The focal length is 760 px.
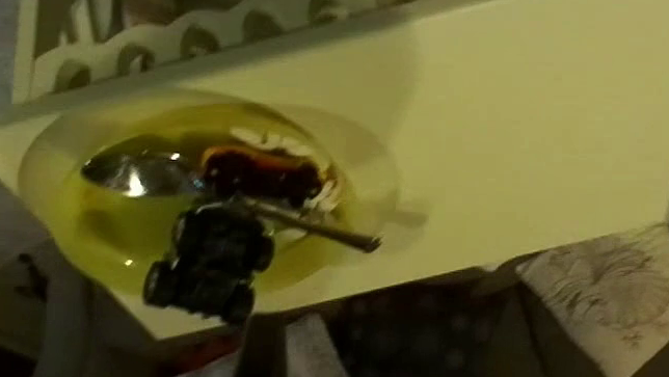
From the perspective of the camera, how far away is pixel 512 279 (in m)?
2.83

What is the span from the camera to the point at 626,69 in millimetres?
434

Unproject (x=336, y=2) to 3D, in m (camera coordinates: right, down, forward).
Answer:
(0.001, -0.097, 0.410)

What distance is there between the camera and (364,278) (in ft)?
1.94

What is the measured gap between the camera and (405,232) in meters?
0.54

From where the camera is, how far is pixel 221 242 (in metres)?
0.47

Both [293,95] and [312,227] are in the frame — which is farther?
[312,227]

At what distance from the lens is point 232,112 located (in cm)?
42.0

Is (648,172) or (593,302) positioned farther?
(593,302)

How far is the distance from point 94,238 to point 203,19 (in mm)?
163

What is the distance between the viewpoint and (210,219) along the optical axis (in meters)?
0.46

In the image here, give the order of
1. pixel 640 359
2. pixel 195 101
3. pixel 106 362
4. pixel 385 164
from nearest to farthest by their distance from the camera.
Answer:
pixel 195 101, pixel 385 164, pixel 106 362, pixel 640 359

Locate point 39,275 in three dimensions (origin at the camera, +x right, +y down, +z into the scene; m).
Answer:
(-0.963, 0.288, 2.500)

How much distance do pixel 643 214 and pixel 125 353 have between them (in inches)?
69.42

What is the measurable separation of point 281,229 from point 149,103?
0.451 feet

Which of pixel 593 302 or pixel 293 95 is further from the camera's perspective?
pixel 593 302

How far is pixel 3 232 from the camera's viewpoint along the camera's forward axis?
7.684 ft

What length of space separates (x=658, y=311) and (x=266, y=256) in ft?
7.07

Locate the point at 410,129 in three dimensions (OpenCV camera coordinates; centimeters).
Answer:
(4.5, -3.5, 45.5)

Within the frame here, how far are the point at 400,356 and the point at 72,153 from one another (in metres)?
2.42

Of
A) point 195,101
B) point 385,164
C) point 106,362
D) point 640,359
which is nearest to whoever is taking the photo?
point 195,101

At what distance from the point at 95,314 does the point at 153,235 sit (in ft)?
5.25

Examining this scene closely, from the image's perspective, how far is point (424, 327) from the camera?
8.986 feet
